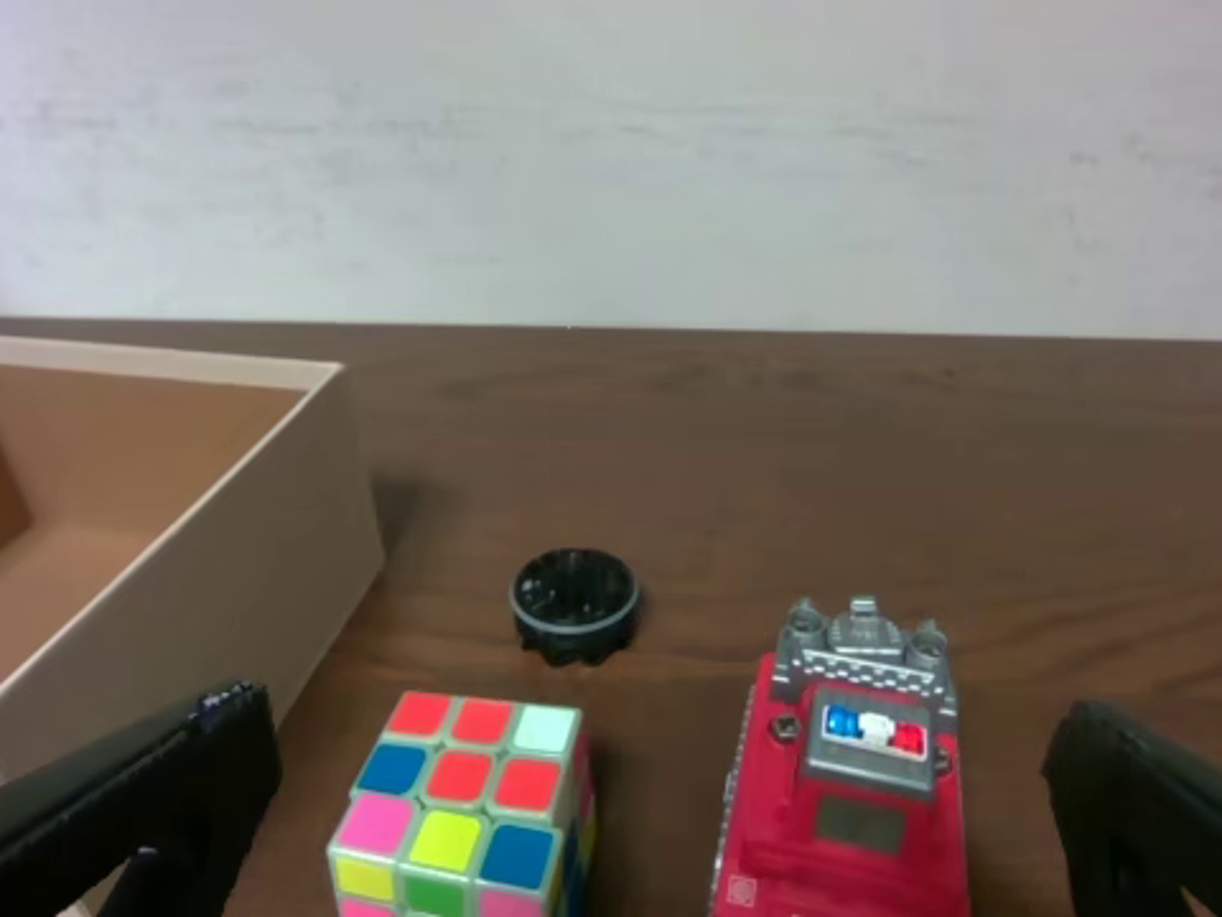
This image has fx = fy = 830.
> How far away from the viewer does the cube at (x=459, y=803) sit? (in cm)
Roughly 21.2 cm.
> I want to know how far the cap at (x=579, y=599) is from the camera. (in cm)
I'd say 33.9 cm.
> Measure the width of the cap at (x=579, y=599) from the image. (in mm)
Around 51 mm, I'd say.
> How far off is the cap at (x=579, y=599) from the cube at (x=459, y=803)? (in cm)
Close to 13.2 cm.
